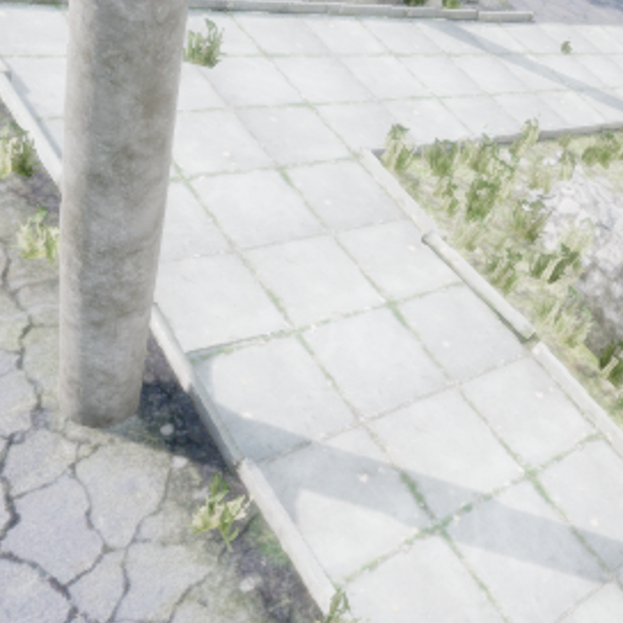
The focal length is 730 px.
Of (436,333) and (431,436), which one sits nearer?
(431,436)

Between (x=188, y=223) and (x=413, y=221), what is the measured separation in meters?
2.29

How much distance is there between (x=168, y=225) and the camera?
6698 mm

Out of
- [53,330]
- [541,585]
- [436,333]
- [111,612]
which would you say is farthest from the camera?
[436,333]

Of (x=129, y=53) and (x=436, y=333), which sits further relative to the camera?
(x=436, y=333)

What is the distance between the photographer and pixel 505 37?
1193 cm

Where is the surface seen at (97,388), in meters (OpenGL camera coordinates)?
(-1.27, -0.49, -4.86)

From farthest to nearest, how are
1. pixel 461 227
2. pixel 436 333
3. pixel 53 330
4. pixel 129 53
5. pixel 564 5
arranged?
pixel 564 5
pixel 461 227
pixel 436 333
pixel 53 330
pixel 129 53

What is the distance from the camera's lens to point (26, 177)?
263 inches

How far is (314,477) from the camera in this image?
5222 millimetres

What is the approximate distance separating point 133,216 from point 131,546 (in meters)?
2.00

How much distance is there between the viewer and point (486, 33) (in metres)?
11.8

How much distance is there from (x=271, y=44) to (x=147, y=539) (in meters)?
6.74

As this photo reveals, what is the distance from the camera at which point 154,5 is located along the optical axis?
127 inches

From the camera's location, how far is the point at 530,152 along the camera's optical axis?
31.0ft

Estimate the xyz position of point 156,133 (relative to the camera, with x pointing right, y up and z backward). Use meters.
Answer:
(-0.68, 0.83, -3.70)

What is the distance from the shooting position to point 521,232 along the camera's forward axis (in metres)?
7.94

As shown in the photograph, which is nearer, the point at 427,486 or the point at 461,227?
the point at 427,486

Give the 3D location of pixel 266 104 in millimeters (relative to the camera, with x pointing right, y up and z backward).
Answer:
(-410, 2287, -8496)

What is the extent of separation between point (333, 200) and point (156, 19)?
4390 millimetres

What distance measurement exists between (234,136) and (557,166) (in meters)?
4.13

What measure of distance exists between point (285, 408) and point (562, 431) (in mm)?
2421

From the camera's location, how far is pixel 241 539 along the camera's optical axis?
4.79m
